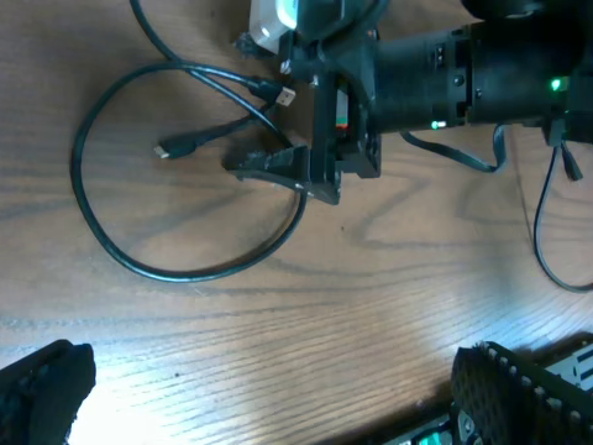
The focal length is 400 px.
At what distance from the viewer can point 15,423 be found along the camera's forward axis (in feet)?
0.210

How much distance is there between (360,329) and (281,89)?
0.205 m

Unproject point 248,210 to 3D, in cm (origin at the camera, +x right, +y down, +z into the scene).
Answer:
(-3.6, -0.9, 29.5)

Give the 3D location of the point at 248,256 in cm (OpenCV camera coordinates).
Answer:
(-3.5, 2.5, 29.2)

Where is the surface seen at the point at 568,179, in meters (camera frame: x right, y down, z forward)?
(0.355, -0.056, 0.537)

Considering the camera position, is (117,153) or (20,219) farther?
(117,153)

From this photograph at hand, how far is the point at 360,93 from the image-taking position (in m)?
0.219

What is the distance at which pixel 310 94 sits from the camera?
336 mm

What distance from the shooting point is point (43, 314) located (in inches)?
8.72

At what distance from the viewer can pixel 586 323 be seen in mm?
522

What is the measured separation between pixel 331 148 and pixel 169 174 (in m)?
0.111

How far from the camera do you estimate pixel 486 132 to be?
0.455m

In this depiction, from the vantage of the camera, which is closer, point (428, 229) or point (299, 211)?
point (299, 211)

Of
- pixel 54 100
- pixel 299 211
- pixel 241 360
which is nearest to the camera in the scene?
pixel 54 100

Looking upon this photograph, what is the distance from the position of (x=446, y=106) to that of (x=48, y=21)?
0.243m

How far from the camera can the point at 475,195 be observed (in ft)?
1.421

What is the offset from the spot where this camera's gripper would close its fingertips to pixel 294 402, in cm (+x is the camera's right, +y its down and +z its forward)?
(0.4, 10.0, 20.3)

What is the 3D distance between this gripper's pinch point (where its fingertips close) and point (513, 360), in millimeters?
51

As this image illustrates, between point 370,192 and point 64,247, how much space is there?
242mm

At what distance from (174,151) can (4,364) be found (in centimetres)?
15.8

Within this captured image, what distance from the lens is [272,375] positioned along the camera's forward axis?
0.955 ft

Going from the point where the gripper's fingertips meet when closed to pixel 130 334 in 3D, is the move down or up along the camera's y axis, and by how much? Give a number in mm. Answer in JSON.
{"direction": "down", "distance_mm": 36}

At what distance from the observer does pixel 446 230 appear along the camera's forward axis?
0.404 m

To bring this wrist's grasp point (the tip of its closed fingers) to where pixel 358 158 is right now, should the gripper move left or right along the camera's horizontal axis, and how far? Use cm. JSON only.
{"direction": "right", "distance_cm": 4.2}

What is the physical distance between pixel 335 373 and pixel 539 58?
0.249 meters

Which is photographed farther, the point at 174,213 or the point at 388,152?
the point at 388,152

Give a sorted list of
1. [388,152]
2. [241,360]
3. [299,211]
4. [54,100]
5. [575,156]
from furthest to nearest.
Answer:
[575,156] > [388,152] > [299,211] > [241,360] > [54,100]
